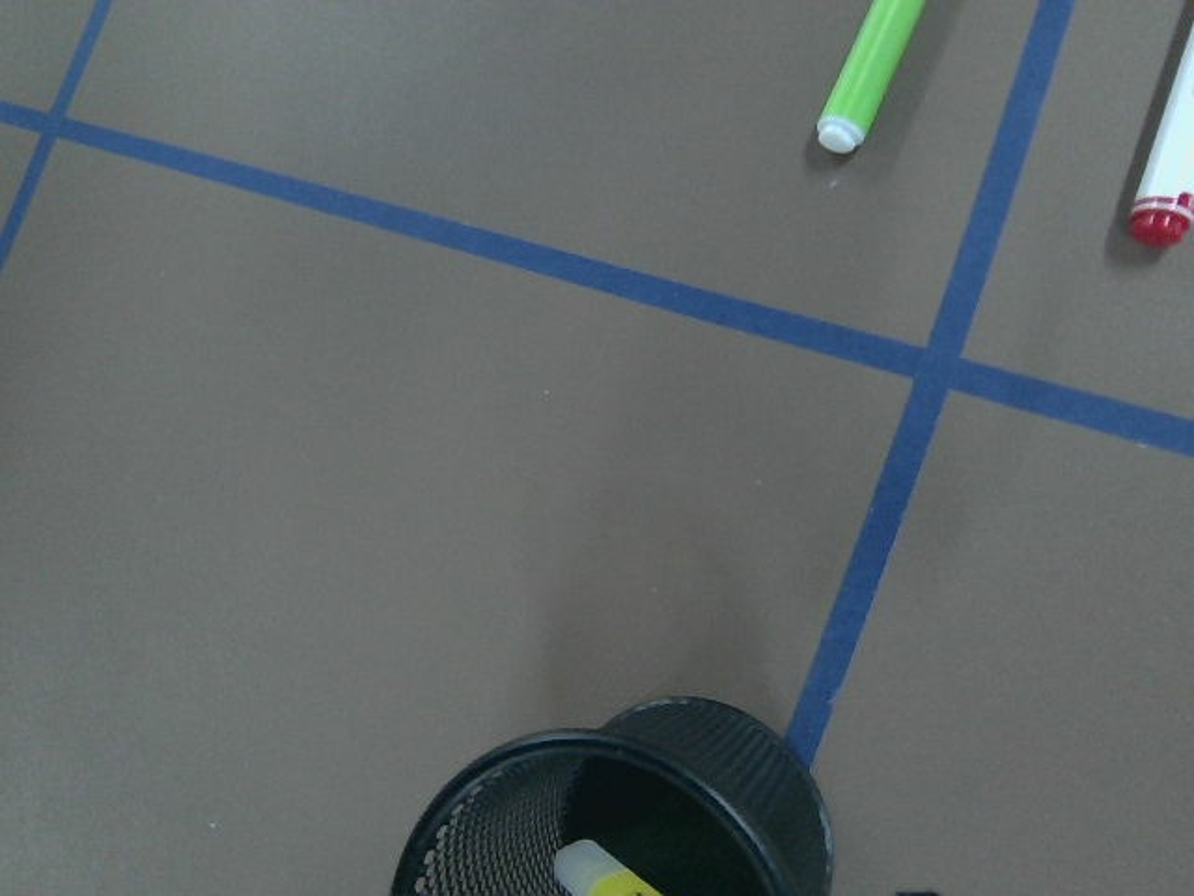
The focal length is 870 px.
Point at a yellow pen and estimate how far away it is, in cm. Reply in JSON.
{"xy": [586, 868], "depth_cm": 23.7}
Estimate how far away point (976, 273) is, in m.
0.26
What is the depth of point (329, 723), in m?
0.31
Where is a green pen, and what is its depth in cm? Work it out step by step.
Pixel: (844, 129)
Opposite edges: (845, 61), (889, 81)
Apparent size = √((889 − 845)² + (81 − 61)²) = 48 px
Actual size ≈ 1.5 cm
Depth = focal length × actual size / apparent size = 870 × 1.5 / 48 = 27.2 cm
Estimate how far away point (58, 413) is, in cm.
37.0
